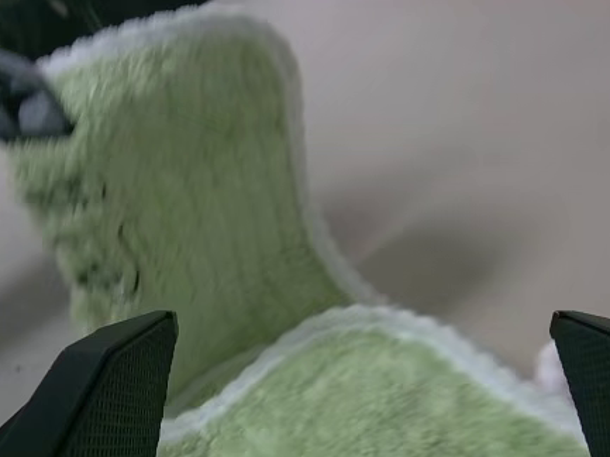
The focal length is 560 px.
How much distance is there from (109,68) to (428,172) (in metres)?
0.167

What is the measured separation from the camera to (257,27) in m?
0.196

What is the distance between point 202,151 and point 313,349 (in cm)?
8.3

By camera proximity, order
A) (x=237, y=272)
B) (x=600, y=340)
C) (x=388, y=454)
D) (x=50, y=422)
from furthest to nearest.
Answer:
(x=237, y=272) > (x=388, y=454) > (x=600, y=340) > (x=50, y=422)

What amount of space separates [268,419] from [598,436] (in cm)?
12.4

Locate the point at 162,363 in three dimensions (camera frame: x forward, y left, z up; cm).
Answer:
(9.4, 2.4, -2.3)

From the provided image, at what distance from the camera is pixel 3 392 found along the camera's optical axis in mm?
253

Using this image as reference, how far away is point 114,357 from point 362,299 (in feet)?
0.519

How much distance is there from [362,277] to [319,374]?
5.6 centimetres

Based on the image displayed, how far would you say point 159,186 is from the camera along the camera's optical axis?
19.1 cm

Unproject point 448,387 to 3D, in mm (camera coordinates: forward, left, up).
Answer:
(176, -46, -51)

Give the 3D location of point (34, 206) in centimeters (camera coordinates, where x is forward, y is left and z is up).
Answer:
(18.1, 8.8, 0.7)

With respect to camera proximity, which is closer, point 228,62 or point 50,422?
point 50,422

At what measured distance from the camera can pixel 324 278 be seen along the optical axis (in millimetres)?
236

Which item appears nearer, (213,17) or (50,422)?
(50,422)

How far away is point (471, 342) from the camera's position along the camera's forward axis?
0.190 meters

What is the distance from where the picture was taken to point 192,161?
7.75 inches

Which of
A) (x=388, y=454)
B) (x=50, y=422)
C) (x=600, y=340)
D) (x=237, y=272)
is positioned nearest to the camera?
(x=50, y=422)

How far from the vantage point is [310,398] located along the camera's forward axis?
189 mm

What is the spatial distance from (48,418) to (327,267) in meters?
0.182

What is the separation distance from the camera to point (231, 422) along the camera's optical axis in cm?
19.3

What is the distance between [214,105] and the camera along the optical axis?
0.635 ft
